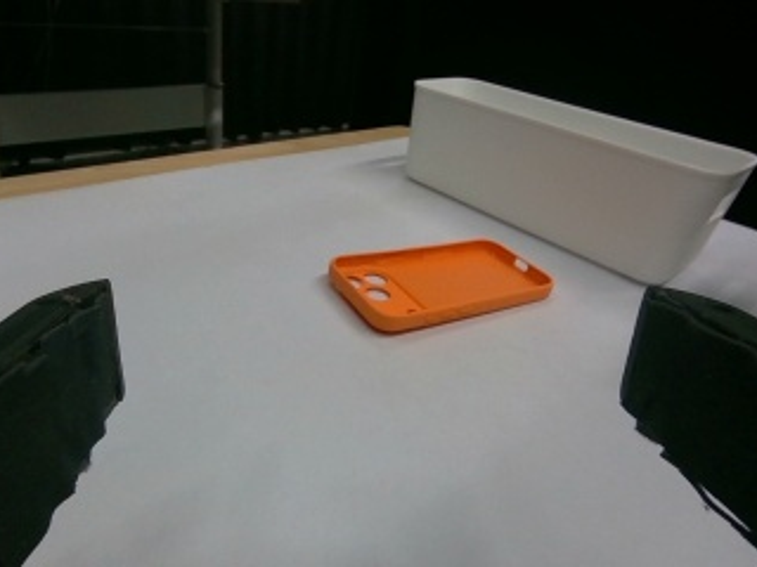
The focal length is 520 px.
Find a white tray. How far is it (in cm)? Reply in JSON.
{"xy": [620, 187], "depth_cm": 37.5}
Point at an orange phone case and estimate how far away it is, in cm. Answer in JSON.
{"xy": [412, 289], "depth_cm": 34.8}
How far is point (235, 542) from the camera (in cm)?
18.8
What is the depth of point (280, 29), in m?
2.345
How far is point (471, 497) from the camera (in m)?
0.216
